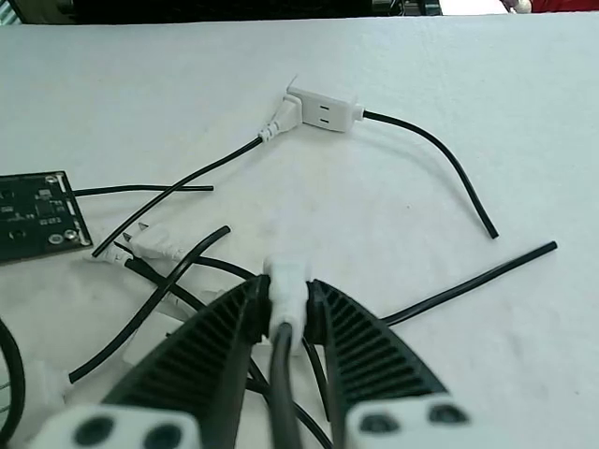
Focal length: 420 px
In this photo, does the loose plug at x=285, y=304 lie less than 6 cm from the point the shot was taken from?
no
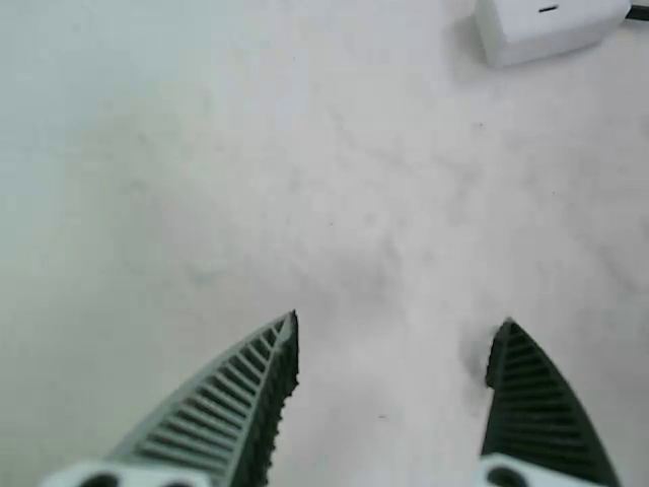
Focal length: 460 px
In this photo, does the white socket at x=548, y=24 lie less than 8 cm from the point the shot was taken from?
no
